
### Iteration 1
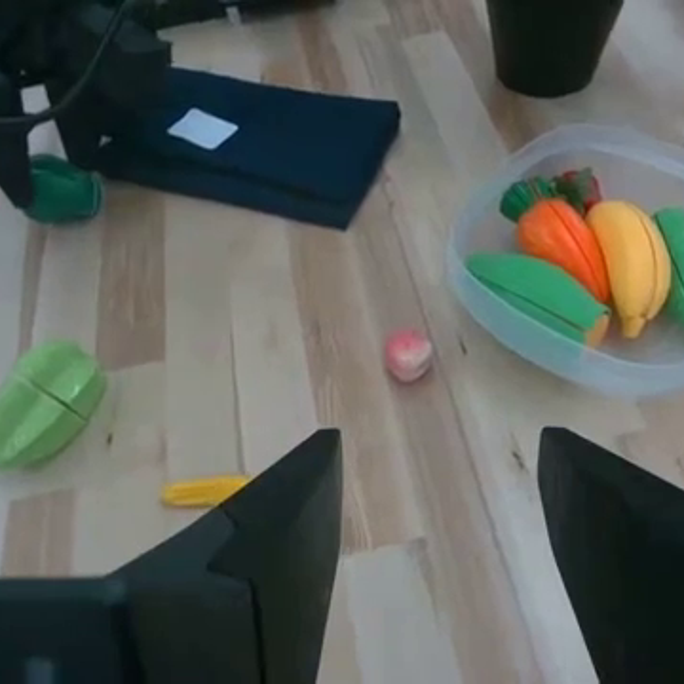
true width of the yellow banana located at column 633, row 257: 1.4 in

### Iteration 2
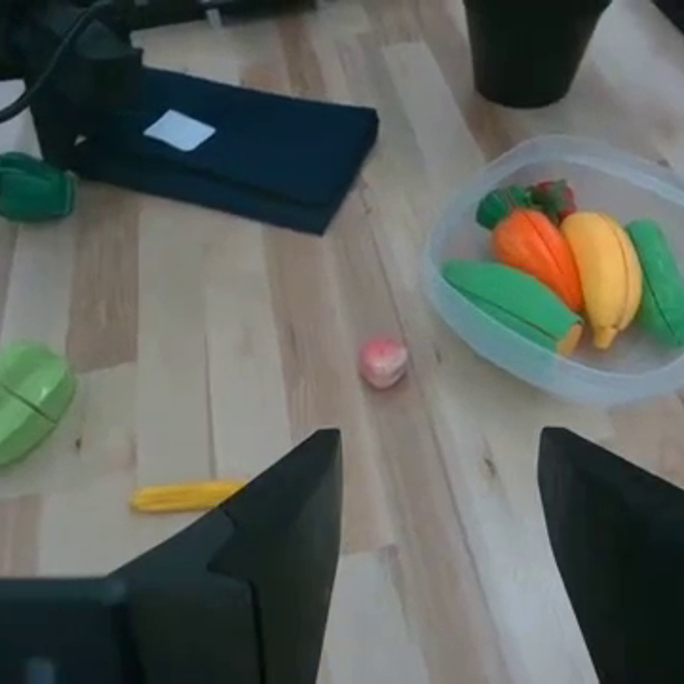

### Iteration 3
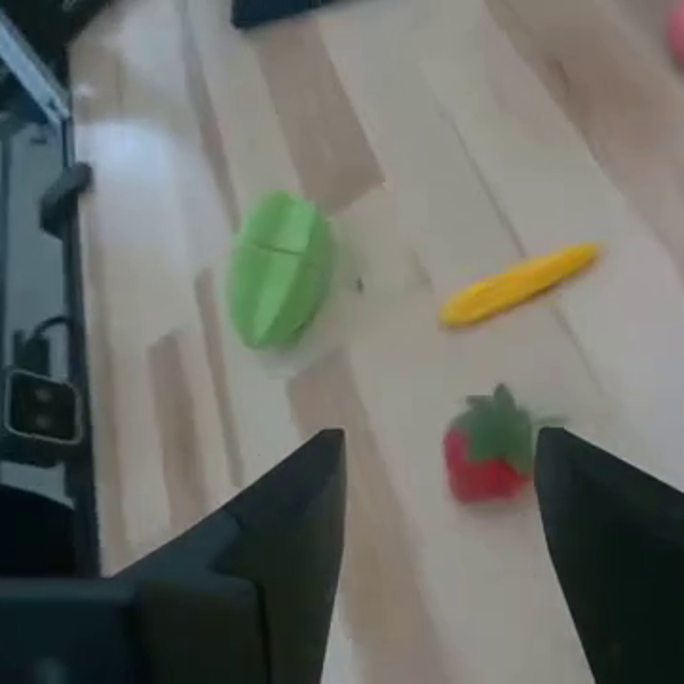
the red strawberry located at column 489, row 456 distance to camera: 8.4 in
